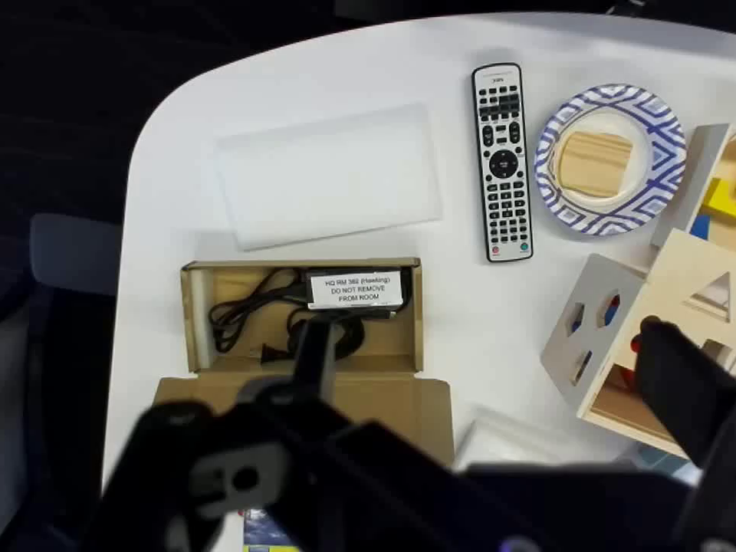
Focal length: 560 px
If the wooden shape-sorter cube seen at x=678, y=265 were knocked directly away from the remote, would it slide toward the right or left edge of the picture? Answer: Right.
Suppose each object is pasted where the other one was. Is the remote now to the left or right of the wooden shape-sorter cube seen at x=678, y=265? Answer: Right.
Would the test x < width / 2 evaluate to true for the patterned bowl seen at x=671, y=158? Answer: No.
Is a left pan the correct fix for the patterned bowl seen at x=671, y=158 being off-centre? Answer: No.
